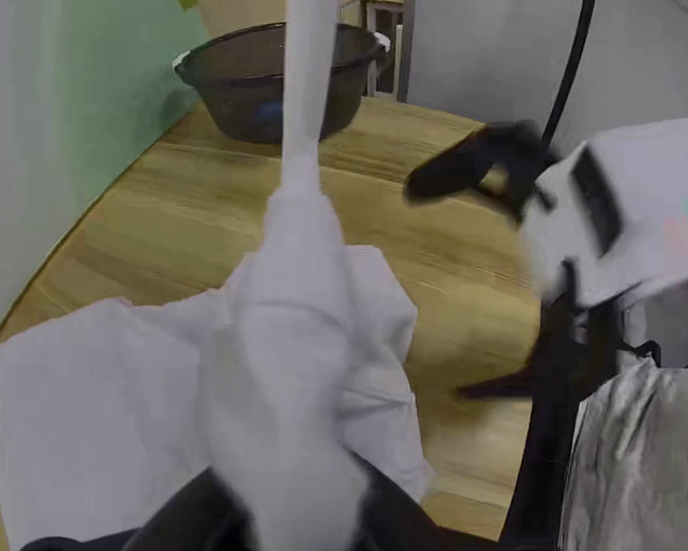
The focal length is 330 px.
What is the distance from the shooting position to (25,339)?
31.7cm

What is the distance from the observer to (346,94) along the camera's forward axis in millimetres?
509

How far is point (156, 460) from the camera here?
260 mm

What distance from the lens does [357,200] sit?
0.475 m

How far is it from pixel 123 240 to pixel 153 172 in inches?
6.71

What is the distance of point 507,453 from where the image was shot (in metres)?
0.283

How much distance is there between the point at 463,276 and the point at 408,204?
13.6 centimetres

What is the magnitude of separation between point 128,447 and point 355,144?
56.2 cm

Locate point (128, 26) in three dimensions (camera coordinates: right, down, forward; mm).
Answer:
(-391, -499, 431)

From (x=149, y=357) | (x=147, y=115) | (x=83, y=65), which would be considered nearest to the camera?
(x=149, y=357)

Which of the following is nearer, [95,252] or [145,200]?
[95,252]

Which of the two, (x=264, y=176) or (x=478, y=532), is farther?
(x=264, y=176)

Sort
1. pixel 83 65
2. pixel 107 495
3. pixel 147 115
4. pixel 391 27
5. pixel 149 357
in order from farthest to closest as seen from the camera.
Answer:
1. pixel 391 27
2. pixel 147 115
3. pixel 83 65
4. pixel 149 357
5. pixel 107 495

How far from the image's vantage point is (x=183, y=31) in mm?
564

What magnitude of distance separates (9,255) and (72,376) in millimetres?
249

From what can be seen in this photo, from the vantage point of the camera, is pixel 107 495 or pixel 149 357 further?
pixel 149 357

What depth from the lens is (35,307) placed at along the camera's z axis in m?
0.358

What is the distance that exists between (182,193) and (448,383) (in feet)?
1.564

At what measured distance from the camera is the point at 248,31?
1.971 feet

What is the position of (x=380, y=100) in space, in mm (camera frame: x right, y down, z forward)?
(90, -381, 668)

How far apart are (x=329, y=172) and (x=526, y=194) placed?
0.385m

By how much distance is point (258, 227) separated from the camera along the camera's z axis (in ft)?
1.461

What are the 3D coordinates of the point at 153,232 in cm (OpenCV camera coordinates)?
(-28.2, -6.8, 43.9)
